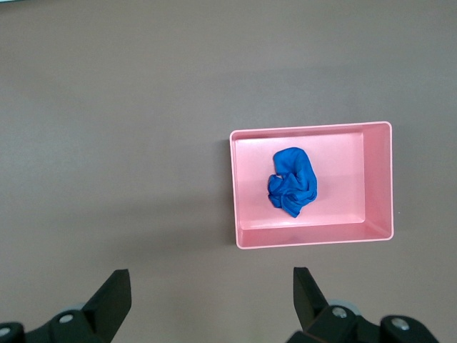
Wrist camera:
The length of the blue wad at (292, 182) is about 158 millimeters.
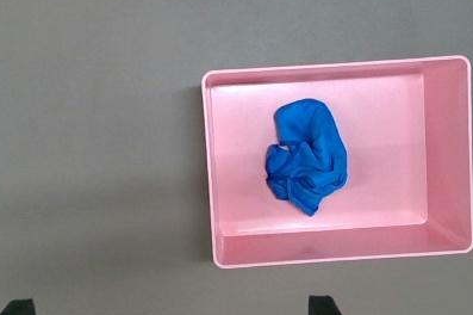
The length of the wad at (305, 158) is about 157 millimeters.
